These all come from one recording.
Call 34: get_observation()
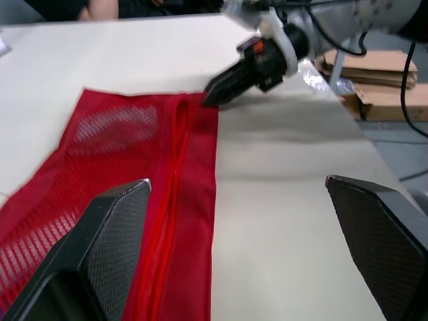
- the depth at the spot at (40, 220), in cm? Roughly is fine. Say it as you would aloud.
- Twenty-two centimetres.
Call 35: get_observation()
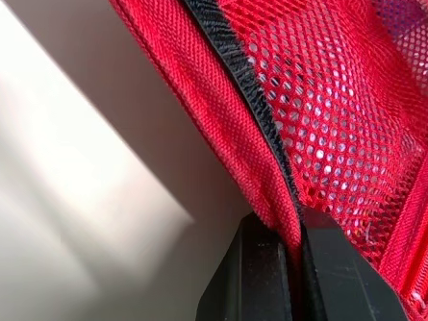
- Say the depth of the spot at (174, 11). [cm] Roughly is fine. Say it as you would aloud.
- Eight centimetres.
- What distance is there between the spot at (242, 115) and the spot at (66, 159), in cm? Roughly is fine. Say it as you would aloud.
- Four centimetres.
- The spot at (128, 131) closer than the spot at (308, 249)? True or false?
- False.
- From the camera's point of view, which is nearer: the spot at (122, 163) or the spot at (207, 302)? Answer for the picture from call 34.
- The spot at (207, 302).
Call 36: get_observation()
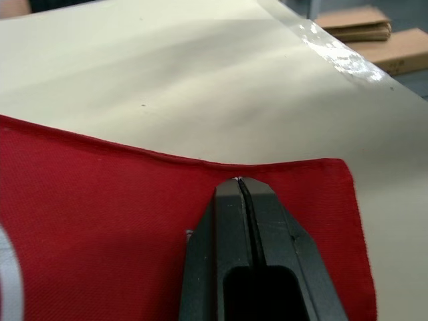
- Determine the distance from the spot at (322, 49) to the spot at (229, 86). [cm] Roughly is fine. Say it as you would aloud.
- Ten centimetres.
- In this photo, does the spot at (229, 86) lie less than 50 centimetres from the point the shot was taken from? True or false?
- True.
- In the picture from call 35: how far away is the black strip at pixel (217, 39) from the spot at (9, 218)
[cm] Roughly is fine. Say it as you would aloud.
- Five centimetres.
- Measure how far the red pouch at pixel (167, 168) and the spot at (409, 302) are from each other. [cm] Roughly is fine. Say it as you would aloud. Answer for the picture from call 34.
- Twenty-one centimetres.
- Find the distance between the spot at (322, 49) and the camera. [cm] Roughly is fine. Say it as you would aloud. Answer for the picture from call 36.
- Twenty-four centimetres.
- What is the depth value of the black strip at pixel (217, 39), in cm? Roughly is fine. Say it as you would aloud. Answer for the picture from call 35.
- Eight centimetres.
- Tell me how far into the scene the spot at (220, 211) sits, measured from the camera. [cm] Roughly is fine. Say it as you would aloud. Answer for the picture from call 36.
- Seven centimetres.
